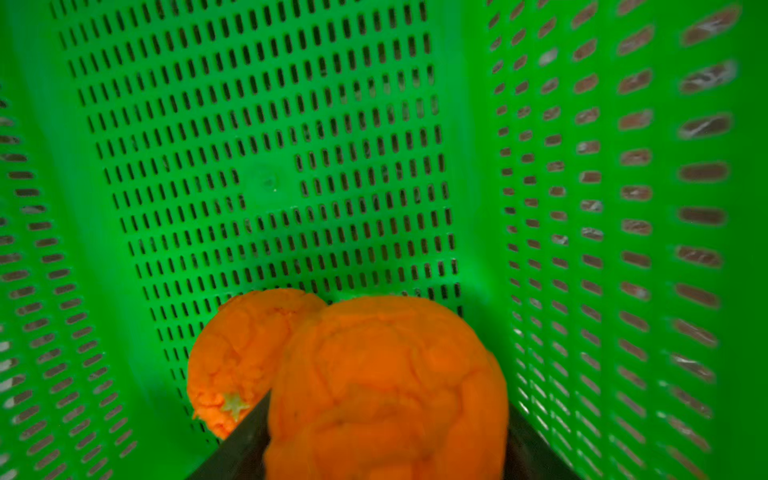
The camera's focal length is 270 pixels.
Question: need to line the fingers up with the green basket at pixel [505, 159], which way, left or right? Answer in a sentence.
Answer: Compared with the jaws, the green basket at pixel [505, 159] is off to the right.

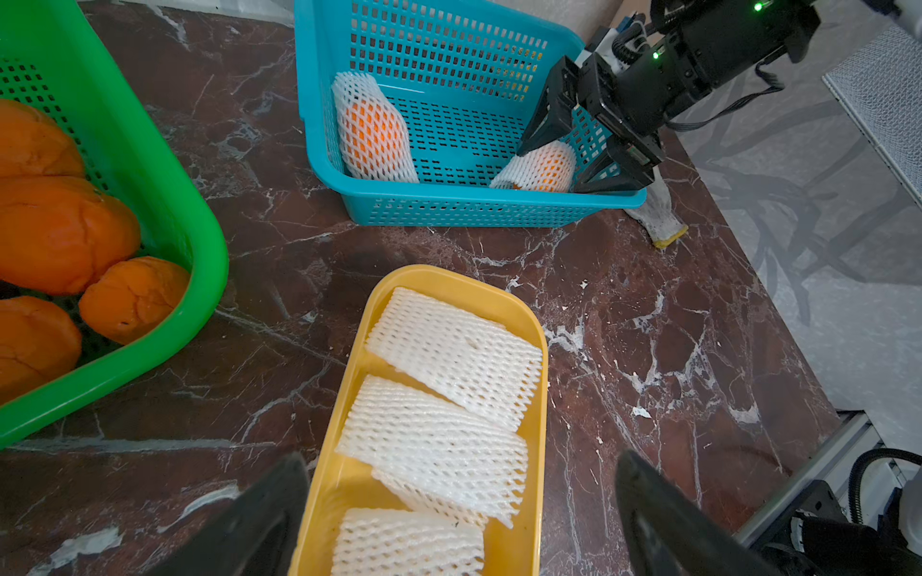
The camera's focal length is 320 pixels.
Question: need to line the fingers up with the yellow tray at pixel [344, 486], which way, left or right? Answer in a sentence.
Answer: Compared with the jaws, the yellow tray at pixel [344, 486] is off to the left.

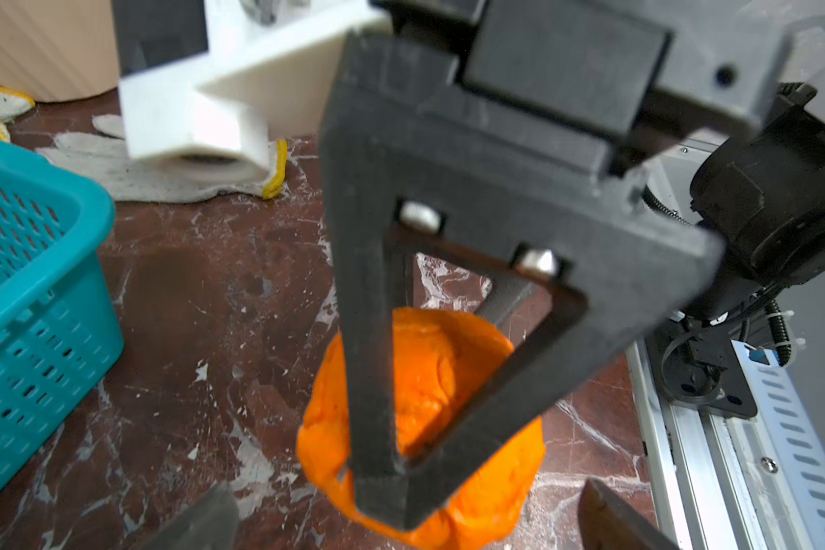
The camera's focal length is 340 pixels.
Question: need to line the fingers up with the blue basket at pixel [1, 392], which way, left or right? Answer in a sentence.
Answer: Compared with the jaws, the blue basket at pixel [1, 392] is off to the left.

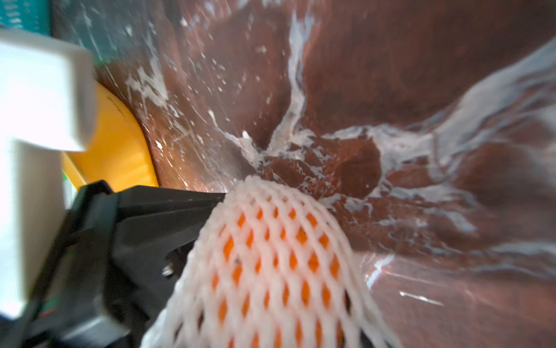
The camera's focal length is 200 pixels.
Question: need to line the fingers up with the yellow tray at pixel [116, 161], which way, left or right? Answer in a sentence.
Answer: Compared with the jaws, the yellow tray at pixel [116, 161] is off to the left.

